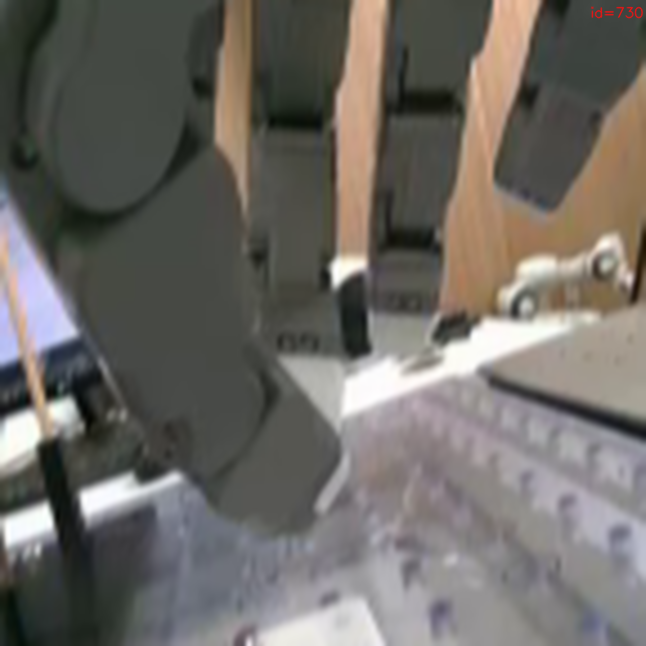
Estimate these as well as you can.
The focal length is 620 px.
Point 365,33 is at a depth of 2.65 m.
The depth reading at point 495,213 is 2.73 m.
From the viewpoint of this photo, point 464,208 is 2.70 m away.
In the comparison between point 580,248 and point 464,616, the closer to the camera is point 464,616.
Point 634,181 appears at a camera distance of 2.95 m.
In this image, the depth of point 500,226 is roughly 2.73 m.
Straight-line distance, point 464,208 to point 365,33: 0.71 m.
